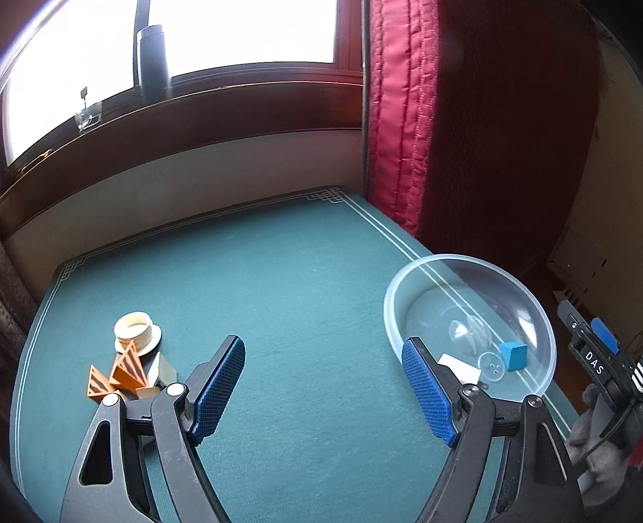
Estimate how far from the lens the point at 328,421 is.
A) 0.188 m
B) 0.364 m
A
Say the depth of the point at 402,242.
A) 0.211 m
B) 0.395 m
B
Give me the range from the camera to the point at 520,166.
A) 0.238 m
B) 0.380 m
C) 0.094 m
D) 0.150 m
B
